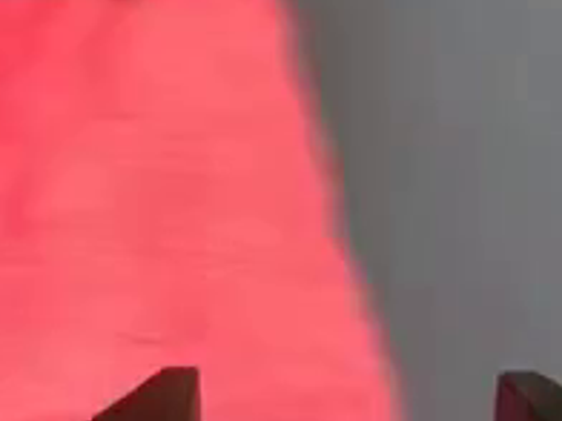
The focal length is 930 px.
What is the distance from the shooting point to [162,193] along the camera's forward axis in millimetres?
187

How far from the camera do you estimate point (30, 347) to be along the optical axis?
0.179 m

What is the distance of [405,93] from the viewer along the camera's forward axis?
0.718 feet

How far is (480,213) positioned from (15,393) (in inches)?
4.18

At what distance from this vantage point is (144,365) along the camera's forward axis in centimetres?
17.5

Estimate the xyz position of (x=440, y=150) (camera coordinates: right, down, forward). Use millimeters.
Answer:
(36, -13, 213)

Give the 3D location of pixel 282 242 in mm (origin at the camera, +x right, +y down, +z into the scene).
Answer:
(0, 6, 184)

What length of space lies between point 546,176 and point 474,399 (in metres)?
0.056

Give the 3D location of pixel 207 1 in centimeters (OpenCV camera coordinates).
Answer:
(-1.6, -4.5, 20.4)

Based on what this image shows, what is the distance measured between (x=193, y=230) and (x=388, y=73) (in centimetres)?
6.7

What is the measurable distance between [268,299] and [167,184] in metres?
0.031

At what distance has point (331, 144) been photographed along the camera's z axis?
21.2 cm

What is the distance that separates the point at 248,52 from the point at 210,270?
50mm

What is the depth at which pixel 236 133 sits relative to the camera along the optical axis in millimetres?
193

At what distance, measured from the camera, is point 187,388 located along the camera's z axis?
0.317 feet

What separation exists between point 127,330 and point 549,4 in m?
0.133

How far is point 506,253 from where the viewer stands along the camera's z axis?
8.01 inches

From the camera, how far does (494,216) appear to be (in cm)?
20.7
